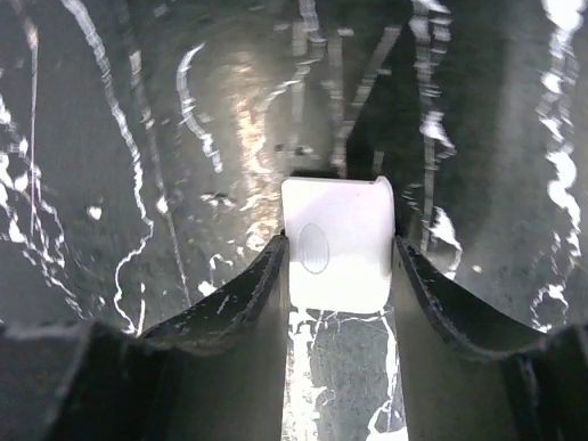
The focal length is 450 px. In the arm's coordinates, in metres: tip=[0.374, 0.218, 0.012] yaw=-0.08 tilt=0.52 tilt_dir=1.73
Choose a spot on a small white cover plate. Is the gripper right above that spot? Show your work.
Small white cover plate: pixel (340, 221)
Spot straight below the gripper: (345, 250)
Error right in the picture: about -0.001 m
Error up in the picture: about 0.012 m
Picture right, in the arm's axes = (cos(yaw), sin(yaw)) = (cos(-0.08), sin(-0.08)) = (0.997, -0.080)
Picture up, in the arm's axes = (-sin(yaw), cos(yaw)) = (0.080, 0.997)
Move = error right * picture right + error up * picture up = -0.001 * (0.997, -0.080) + 0.012 * (0.080, 0.997) = (0.000, 0.012) m
New position = tip + move = (0.374, 0.218) + (0.000, 0.012) = (0.374, 0.230) m
Length of the move = sqrt(0.000^2 + 0.012^2) = 0.012 m
Lined up (within 0.02 m)? 0.012 < 0.02, so yes
